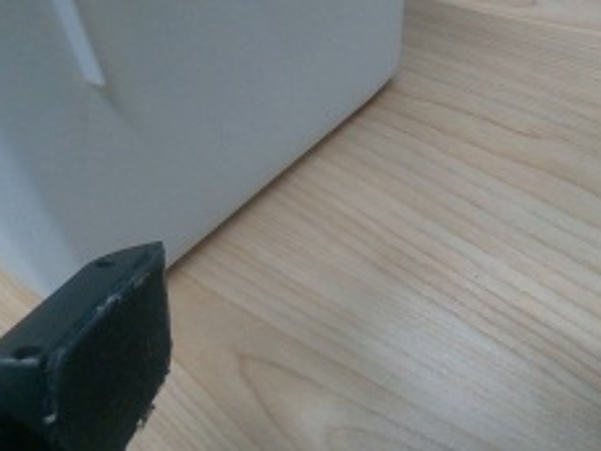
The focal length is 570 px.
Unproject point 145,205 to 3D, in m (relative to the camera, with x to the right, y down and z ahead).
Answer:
(-0.039, -0.005, 0.149)

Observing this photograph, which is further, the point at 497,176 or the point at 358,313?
the point at 497,176

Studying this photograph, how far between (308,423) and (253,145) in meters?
0.083

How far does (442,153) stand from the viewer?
199 mm

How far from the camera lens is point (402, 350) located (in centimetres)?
14.6

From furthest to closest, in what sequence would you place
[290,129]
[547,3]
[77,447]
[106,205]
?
[547,3], [290,129], [106,205], [77,447]

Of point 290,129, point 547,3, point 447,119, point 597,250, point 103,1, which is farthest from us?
point 547,3

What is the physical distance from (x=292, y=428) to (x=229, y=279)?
5.1cm

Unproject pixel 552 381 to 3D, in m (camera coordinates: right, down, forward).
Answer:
(0.062, 0.038, 0.135)

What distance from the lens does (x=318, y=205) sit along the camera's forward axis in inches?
7.35

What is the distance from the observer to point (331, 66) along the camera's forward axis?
188 mm

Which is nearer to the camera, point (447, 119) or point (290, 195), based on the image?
point (290, 195)

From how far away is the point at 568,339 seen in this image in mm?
142

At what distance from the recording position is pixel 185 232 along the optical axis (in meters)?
0.164

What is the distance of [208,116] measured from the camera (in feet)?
0.505

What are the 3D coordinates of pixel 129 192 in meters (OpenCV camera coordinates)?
(-0.041, -0.008, 0.143)

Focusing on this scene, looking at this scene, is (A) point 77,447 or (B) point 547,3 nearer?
(A) point 77,447

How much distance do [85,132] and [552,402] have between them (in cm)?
12.3

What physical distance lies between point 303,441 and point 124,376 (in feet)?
0.209

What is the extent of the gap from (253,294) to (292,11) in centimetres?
8.1

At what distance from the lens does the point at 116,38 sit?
12.3cm

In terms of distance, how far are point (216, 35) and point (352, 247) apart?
0.071 m

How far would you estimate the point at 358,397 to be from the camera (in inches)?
5.43
